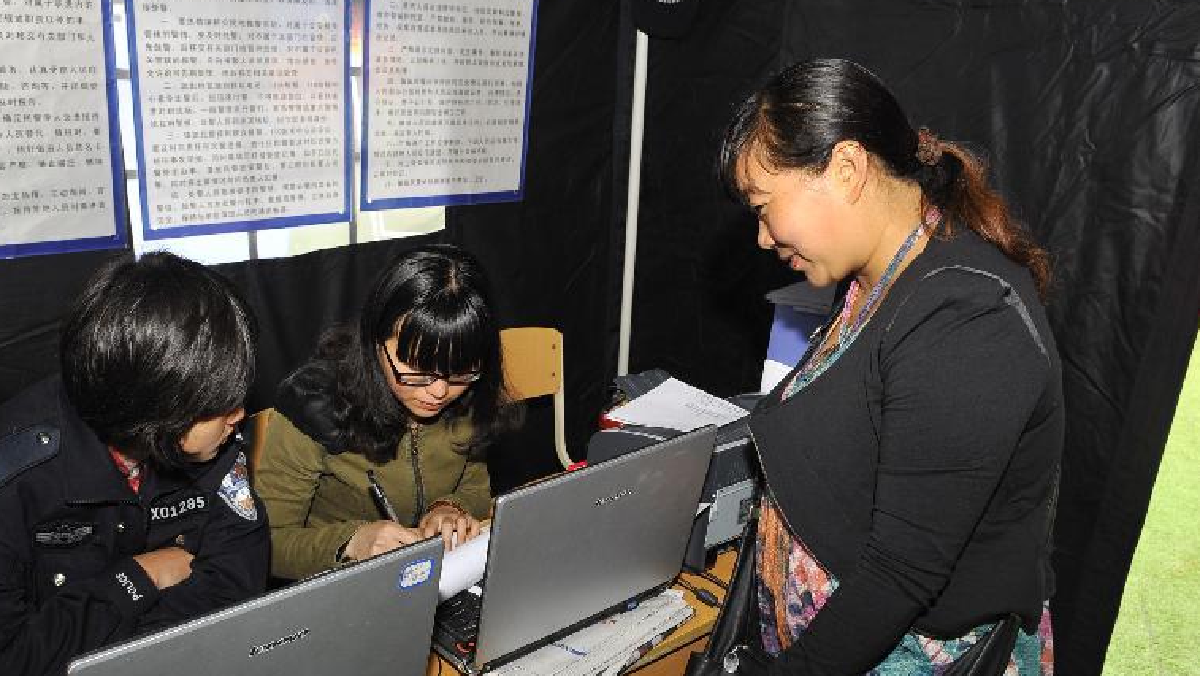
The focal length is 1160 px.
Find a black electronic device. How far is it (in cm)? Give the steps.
Position in the image: (717, 480)
Endpoints: (615, 378), (744, 522)
Size in the image = sqrt((744 - 615)^2 + (522 - 378)^2) = 193 px
Actual size ≈ 25.1 cm
Distance = focal length * actual size / size in the image = 1160 * 25.1 / 193 = 150.9 cm
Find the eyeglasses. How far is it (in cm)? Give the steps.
Position in the image: (427, 376)
Endpoints: (387, 367), (481, 378)
Size in the image = sqrt((481 - 387)^2 + (378 - 367)^2) = 95 px
Actual size ≈ 11.8 cm
Distance = focal length * actual size / size in the image = 1160 * 11.8 / 95 = 144.1 cm
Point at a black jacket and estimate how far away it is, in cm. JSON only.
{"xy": [920, 473], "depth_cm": 97.6}
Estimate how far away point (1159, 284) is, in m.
1.692
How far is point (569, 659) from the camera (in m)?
1.304
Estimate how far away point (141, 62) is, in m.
1.724
